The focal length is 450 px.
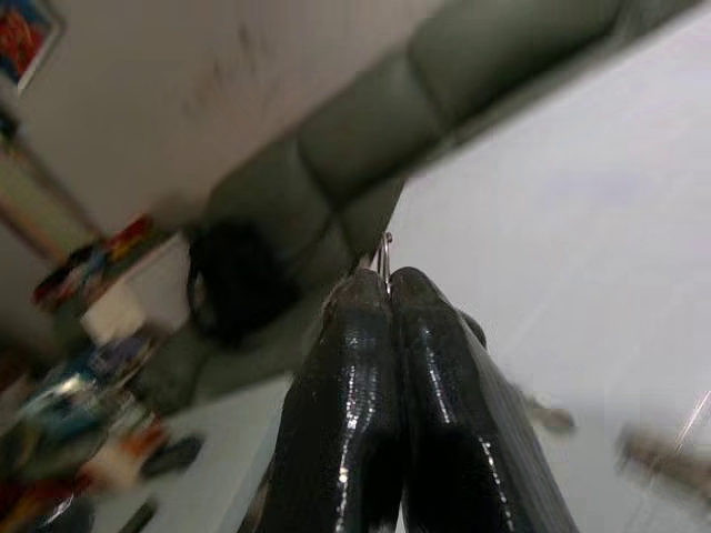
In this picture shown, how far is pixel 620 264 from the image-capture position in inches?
11.25

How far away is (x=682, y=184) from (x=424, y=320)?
13.20 inches

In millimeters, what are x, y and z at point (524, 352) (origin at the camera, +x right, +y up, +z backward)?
(104, -56, -274)

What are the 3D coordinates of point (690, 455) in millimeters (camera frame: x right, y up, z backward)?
(128, -75, -170)

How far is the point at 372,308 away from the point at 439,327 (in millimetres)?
11

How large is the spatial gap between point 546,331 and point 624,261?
70mm

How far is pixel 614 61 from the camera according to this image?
2.223 ft

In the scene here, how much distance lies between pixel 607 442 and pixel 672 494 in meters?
0.03

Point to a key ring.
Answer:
[382,250]

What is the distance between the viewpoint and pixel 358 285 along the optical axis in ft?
0.27

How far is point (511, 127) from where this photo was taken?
2.303 feet

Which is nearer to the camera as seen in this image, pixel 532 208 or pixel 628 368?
pixel 628 368

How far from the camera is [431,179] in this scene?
0.72 meters

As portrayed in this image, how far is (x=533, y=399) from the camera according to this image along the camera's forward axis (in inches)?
9.44

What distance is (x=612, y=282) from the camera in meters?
0.28

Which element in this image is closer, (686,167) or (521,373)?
(521,373)

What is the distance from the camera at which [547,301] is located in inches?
11.83
